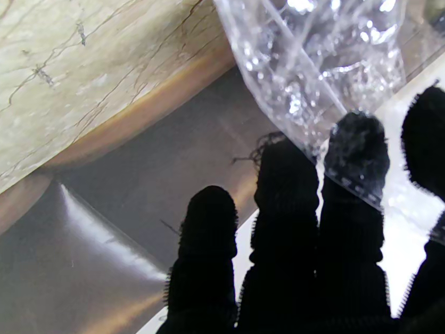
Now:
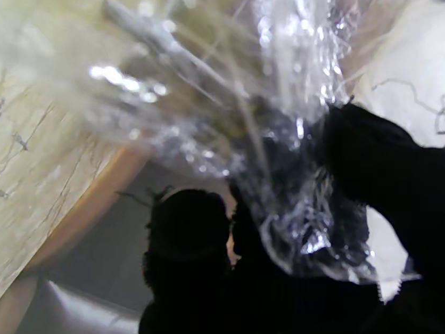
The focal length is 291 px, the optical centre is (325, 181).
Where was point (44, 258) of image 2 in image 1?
[64, 162]
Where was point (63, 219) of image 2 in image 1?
[92, 130]
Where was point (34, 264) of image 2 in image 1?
[52, 164]
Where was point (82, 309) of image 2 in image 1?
[84, 220]
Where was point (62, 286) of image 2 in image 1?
[72, 193]
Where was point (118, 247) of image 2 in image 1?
[134, 174]
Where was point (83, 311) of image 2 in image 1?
[84, 222]
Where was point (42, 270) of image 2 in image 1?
[58, 173]
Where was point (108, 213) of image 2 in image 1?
[134, 139]
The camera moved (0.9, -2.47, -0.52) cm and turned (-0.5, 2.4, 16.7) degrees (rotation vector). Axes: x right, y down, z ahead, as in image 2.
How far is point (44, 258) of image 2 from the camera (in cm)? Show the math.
In image 1: (64, 162)
Lens distortion: too large to triangulate
Depth ≈ 35.8 cm
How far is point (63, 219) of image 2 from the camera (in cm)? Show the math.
In image 1: (92, 130)
Lens distortion: too large to triangulate
Depth ≈ 36.8 cm
